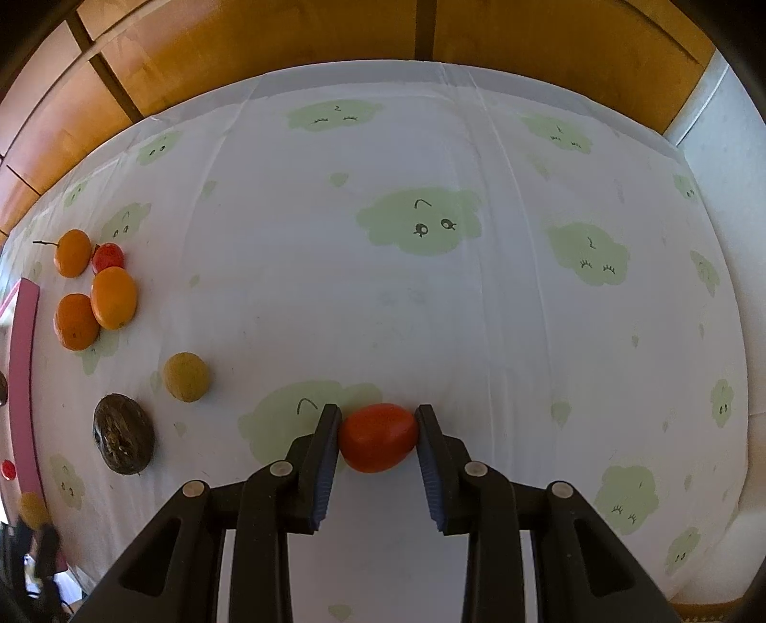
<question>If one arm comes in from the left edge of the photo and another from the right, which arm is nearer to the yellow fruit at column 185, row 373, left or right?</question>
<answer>left</answer>
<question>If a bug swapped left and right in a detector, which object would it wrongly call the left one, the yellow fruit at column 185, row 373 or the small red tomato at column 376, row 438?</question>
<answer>the small red tomato</answer>
